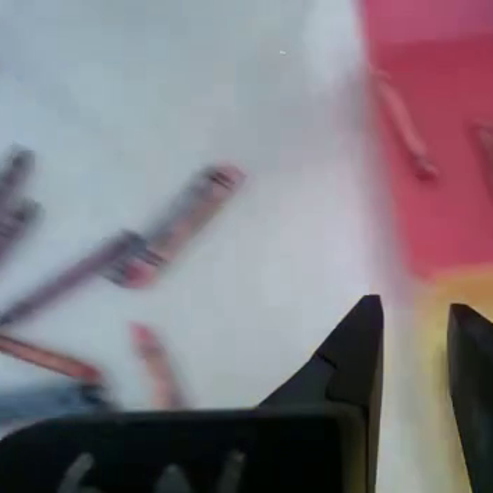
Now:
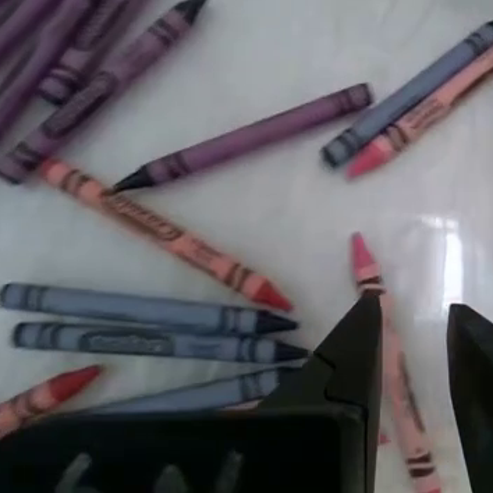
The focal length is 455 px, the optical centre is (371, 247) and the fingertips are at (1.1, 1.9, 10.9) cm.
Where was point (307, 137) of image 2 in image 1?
[100, 271]
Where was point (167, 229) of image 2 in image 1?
[20, 347]
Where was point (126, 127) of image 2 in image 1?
out of view
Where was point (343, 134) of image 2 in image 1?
[115, 264]
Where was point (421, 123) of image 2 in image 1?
[171, 247]
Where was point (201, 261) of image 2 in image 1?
[43, 361]
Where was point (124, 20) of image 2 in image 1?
out of view
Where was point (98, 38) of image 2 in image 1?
out of view
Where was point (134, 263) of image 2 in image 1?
[2, 373]
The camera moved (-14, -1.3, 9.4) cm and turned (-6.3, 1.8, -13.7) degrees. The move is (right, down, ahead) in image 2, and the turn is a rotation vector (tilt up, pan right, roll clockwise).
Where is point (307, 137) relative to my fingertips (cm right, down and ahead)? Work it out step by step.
In image 1: (100, 271)
Lens distortion: small
With the camera's turn undone = (100, 271) rotated by (6.3, -1.8, 13.7) degrees = (86, 153)
Parallax in x = 86 − 307 = -221 px
Pixels from centre = 86 − 371 = -285 px
Depth = (focal length × move right − pixels from centre × move ahead) ÷ parallax = (455 × (-14) − (-285) × 9.4) ÷ (-221) = (-6370 − (-2679)) ÷ (-221) = -3691 ÷ (-221) = 16.7 cm
Right of the camera = (x − centre x) × depth ÷ focal length = (307 − 371) × 16.7 ÷ 455 = -2.3 cm
Down from the camera = (y − centre y) × depth ÷ focal length = (137 − 247) × 16.7 ÷ 455 = -4.0 cm
Offset = (right, down, depth) − fingertips = (-2.3, -4.0, 16.7) − (1.1, 1.9, 10.9) = (-3.4, -5.9, 5.8) cm
If I closed now, would that point be between the fingertips? no
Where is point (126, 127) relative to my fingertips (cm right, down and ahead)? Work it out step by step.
In image 1: out of view, so can't triangulate
Depth by eye ≈ 15.7 cm
Right of the camera ≈ -8.6 cm
Down from the camera ≈ -4.2 cm
Offset = (right, down, depth) − fingertips = (-8.6, -4.2, 15.7) − (1.1, 1.9, 10.9) = (-9.7, -6.1, 4.8) cm
If I closed now, would that point be between the fingertips? no
